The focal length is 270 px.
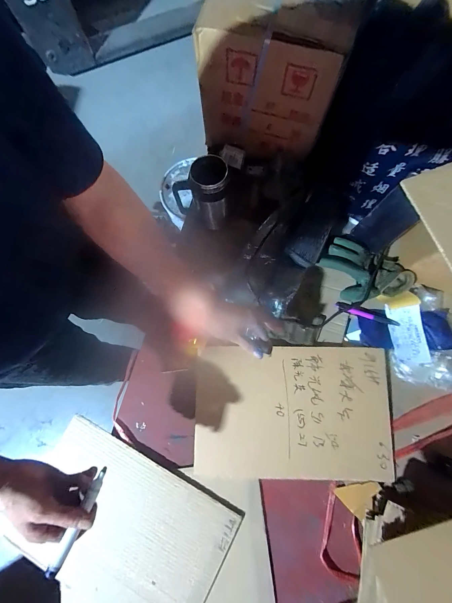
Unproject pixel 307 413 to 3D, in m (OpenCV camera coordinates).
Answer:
(0.161, 0.222, 0.532)

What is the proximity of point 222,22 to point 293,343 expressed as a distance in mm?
576

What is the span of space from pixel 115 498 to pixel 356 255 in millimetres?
688

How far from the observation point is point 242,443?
532 millimetres

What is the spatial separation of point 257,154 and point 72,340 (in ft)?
1.97

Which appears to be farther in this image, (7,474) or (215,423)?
(215,423)

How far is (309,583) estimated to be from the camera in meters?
0.47

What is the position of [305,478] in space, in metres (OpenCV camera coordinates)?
(0.151, 0.335, 0.510)

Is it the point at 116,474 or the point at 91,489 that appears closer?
the point at 91,489

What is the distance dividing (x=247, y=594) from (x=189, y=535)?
0.14m

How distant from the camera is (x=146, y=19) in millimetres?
1744

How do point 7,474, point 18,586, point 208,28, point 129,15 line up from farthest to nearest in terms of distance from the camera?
1. point 129,15
2. point 18,586
3. point 208,28
4. point 7,474

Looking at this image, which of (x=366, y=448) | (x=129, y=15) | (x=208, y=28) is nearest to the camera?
(x=208, y=28)

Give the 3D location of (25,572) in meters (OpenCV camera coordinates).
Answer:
(-0.957, 1.290, 1.281)

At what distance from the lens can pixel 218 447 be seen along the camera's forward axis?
0.53m

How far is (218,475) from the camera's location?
521 mm

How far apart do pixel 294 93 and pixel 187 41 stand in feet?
6.13

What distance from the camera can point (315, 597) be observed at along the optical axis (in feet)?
1.53

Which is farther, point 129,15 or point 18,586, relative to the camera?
point 129,15

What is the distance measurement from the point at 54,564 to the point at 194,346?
0.35 meters

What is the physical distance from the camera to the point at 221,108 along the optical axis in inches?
22.78

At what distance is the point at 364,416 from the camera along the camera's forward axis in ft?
1.71

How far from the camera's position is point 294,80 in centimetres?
48.4
